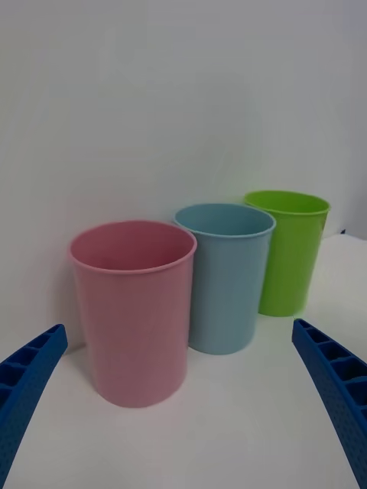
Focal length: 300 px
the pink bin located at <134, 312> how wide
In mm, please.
It's about 144 millimetres across.
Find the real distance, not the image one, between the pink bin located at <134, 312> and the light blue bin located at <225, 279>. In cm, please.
Estimated: 15.7 centimetres.
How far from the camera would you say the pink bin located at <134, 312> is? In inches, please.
The camera is 13.7 inches from the pink bin located at <134, 312>.
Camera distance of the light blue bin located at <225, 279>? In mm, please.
Roughly 447 millimetres.
